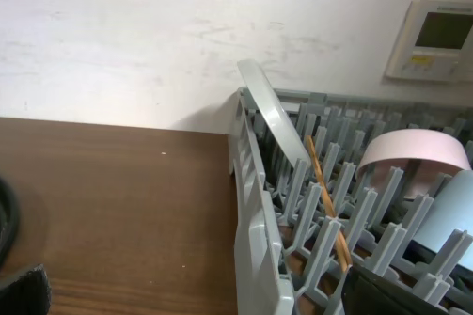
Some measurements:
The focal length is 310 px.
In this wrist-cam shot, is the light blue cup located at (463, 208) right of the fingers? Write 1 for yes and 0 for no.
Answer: 1
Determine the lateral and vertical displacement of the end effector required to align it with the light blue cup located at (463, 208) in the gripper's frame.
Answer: 9.9 inches right, then 3.1 inches down
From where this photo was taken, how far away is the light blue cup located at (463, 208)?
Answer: 11.0 inches
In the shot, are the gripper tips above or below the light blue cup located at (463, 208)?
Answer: below
